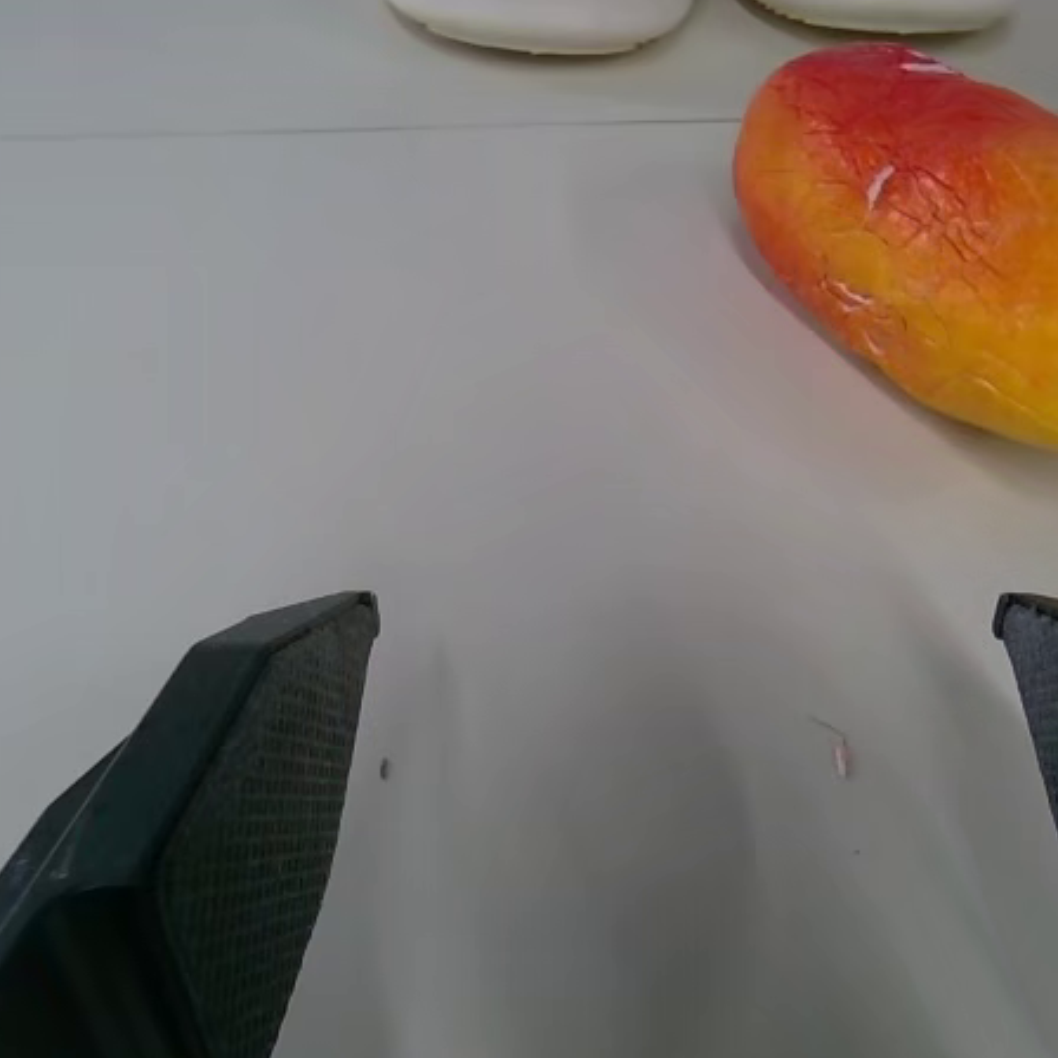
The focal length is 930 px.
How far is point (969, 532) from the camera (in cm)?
15.8
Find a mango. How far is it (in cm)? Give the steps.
Pixel: (959, 239)
Edge pixels: (893, 385), (1034, 104)
Size in the image = sqrt((1034 - 893)^2 + (385 - 104)^2) = 314 px
Real size ≈ 5.6 cm
Depth = focal length * real size / size in the image = 930 * 5.6 / 314 = 16.6 cm
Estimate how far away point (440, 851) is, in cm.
11.5
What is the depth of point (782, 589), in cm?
14.7
